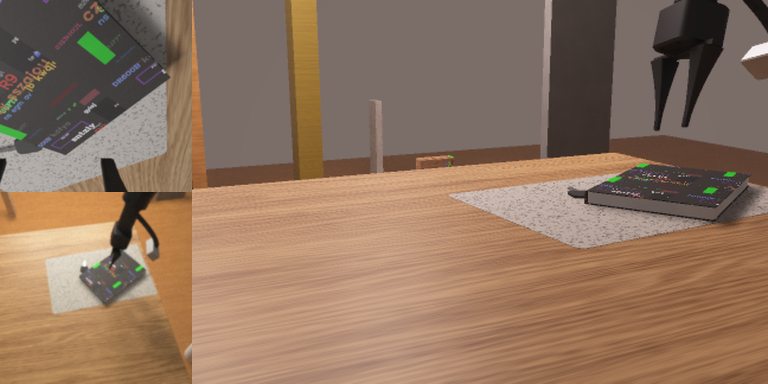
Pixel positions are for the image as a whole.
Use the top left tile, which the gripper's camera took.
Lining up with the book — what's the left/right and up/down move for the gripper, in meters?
0.011 to the left, 0.031 up
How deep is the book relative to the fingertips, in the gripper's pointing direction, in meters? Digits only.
0.051
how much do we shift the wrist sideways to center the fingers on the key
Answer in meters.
0.041 to the left
